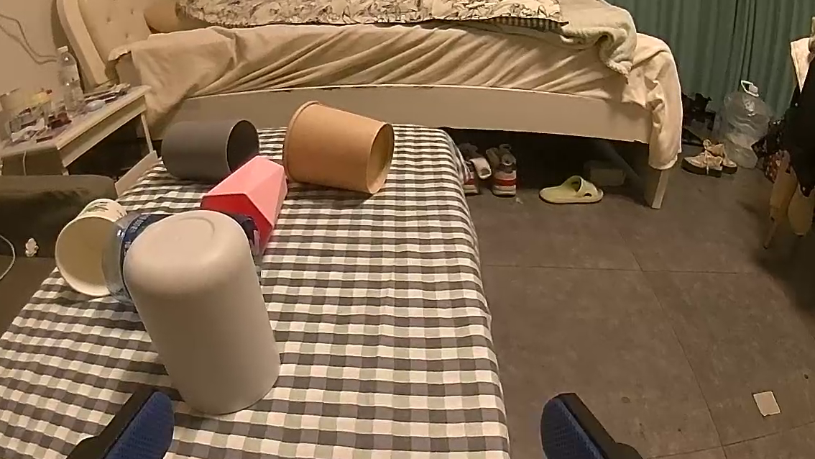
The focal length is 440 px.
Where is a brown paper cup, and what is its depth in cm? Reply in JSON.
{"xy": [329, 145], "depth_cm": 40.5}
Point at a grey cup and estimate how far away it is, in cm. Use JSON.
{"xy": [205, 152], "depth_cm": 44.7}
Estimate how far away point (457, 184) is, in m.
0.455
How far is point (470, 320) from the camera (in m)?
0.292
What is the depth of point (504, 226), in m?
1.300
